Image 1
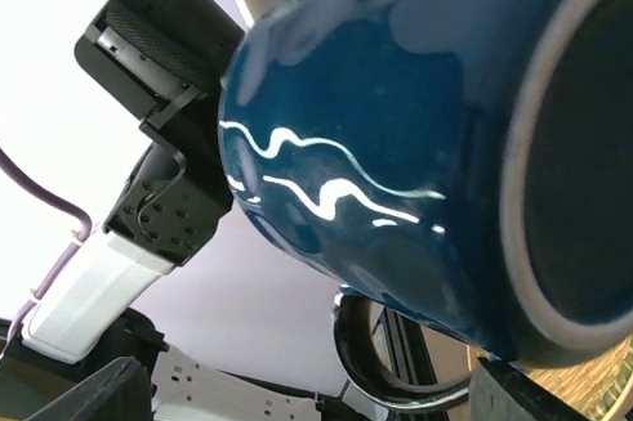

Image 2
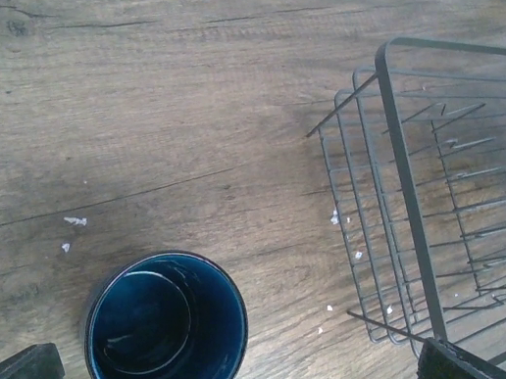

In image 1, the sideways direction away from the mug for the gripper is left.
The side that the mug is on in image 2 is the left.
